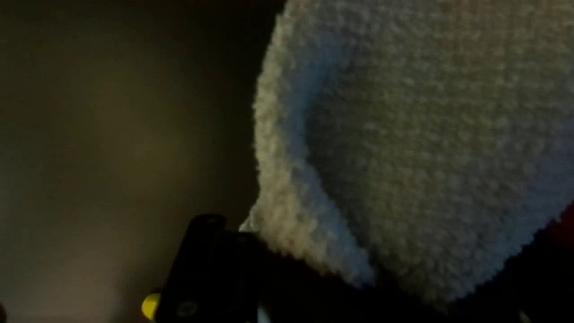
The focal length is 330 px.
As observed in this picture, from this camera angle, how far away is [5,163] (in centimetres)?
24.0

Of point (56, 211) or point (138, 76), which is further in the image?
point (56, 211)

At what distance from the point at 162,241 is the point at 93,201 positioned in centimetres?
5.8

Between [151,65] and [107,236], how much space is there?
15.4cm

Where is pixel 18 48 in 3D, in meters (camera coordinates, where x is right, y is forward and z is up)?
(-0.156, 0.190, 0.066)

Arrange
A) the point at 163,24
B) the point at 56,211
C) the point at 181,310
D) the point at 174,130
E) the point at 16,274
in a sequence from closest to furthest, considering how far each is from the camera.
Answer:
the point at 181,310 → the point at 163,24 → the point at 174,130 → the point at 56,211 → the point at 16,274

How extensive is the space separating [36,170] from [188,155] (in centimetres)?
11.9

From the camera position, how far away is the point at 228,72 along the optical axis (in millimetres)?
182

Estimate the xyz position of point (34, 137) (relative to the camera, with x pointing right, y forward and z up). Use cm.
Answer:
(-17.3, 22.4, 1.7)

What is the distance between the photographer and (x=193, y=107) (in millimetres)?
196

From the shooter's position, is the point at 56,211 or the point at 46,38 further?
the point at 56,211

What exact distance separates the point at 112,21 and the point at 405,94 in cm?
16.1

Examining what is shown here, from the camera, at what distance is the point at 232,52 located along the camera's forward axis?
0.176 m

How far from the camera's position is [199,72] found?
0.604 ft

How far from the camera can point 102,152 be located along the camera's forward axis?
0.222 metres

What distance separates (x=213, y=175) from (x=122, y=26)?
0.101 m

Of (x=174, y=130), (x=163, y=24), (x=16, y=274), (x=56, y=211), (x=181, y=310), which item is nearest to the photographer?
(x=181, y=310)

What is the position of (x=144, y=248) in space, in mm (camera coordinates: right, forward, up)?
(-118, 268, -70)

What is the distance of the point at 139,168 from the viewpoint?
22.7cm

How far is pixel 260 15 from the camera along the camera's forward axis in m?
0.165

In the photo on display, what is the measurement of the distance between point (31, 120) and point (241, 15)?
0.161 metres

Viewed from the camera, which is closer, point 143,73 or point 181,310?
point 181,310

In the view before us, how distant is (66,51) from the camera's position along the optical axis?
7.39 inches
